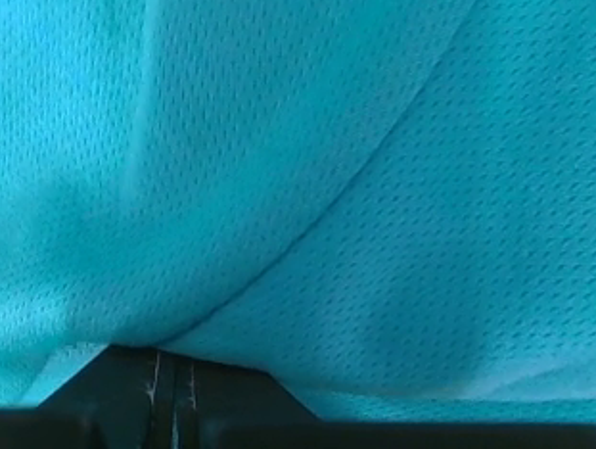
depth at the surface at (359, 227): 108 mm
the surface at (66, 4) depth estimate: 107 mm
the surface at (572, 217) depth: 108 mm
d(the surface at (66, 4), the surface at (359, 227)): 54 mm
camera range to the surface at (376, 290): 107 mm
